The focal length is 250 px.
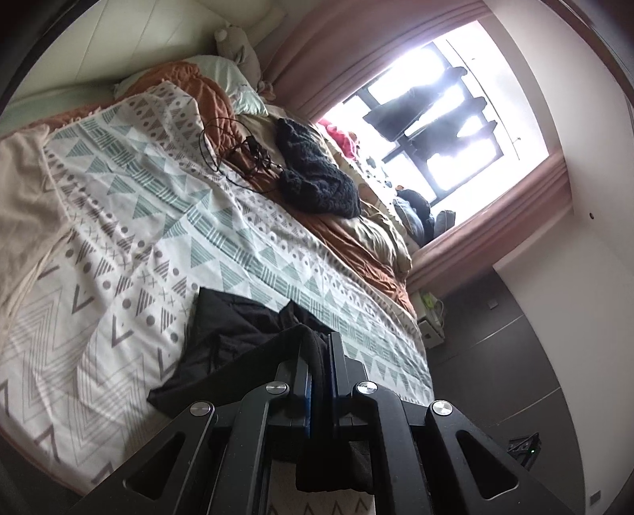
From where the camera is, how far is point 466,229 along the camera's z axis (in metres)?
1.62

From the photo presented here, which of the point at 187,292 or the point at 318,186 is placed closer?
the point at 187,292

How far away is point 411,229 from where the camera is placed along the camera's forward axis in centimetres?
182.9

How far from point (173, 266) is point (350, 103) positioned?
93.64 inches

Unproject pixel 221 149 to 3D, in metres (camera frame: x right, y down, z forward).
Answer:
(-0.322, -0.372, 0.728)

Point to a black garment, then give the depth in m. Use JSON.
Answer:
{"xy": [237, 337], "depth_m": 0.380}

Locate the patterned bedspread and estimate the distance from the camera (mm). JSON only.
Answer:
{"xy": [165, 222], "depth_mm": 415}

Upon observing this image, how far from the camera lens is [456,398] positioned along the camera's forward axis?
1.41 m

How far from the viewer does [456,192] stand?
2.43m

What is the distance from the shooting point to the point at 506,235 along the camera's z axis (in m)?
1.61

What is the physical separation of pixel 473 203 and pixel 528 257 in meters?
0.85

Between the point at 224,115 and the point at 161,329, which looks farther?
the point at 224,115

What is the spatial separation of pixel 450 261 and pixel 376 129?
3.943ft

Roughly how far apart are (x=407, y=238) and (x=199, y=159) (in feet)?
5.40

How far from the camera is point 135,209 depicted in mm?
368

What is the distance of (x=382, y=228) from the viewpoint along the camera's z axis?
4.742ft

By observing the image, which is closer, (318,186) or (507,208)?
(318,186)

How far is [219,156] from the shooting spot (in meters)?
0.72

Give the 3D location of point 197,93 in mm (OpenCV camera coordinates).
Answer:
(-387, -543, 597)
